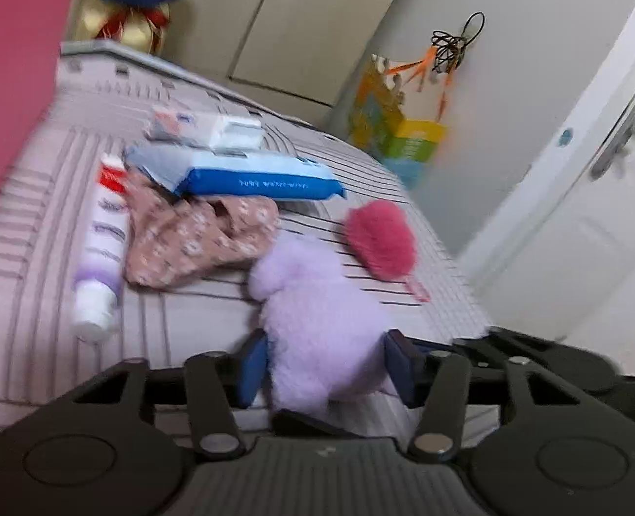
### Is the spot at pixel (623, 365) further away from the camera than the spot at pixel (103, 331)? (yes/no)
yes

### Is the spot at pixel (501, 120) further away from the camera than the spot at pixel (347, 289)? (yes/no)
yes

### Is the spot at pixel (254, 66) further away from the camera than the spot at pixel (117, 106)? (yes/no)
yes

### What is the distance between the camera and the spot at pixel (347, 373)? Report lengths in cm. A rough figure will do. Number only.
14

